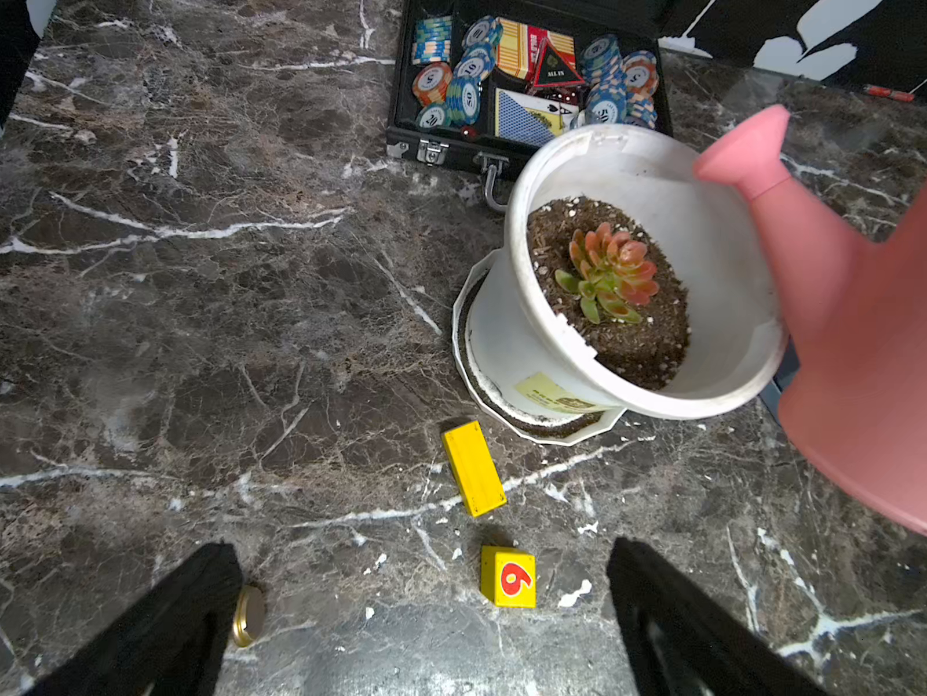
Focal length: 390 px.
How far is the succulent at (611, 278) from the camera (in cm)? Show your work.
Physical size ≈ 5.7 cm
Edge pixels: (569, 252), (649, 301)
Size in pixels = √((649 - 569)² + (301 - 252)²) = 94 px
Depth = focal length × physical size / size in pixels = 390 × 5.7 / 94 = 23.6 cm
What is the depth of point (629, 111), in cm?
40.1
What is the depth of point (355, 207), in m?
0.35
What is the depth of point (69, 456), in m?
0.26
